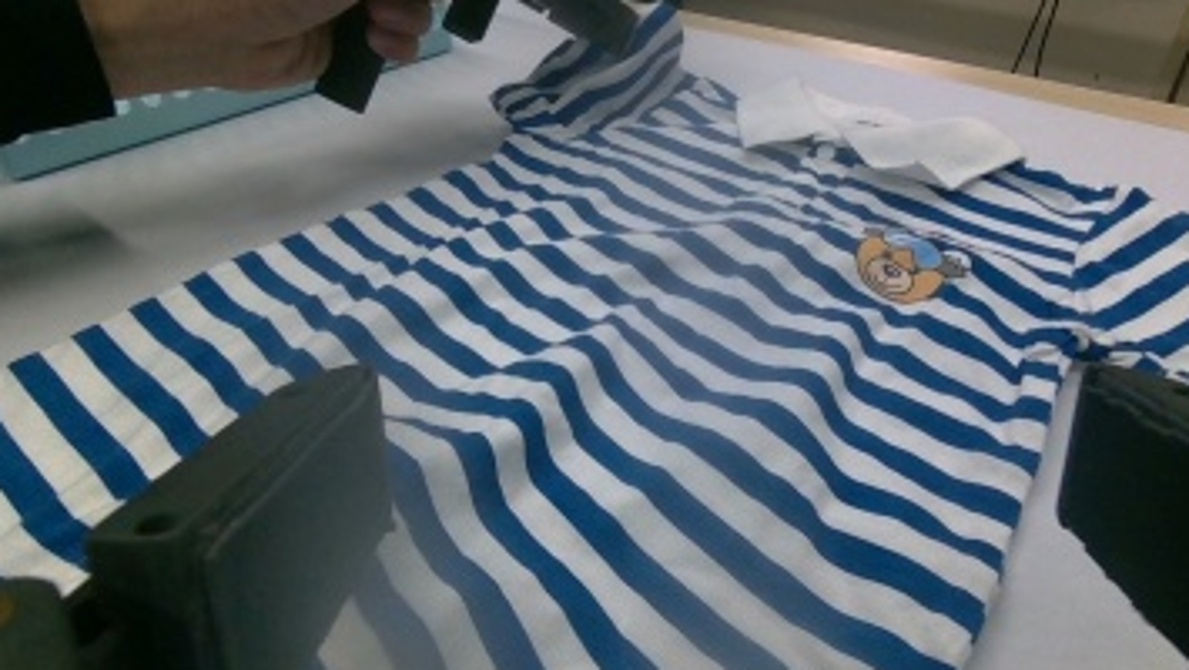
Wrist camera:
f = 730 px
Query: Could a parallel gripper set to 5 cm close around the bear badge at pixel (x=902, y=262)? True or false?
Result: True.
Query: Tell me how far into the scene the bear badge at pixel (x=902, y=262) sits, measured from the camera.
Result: The depth of the bear badge at pixel (x=902, y=262) is 263 mm.
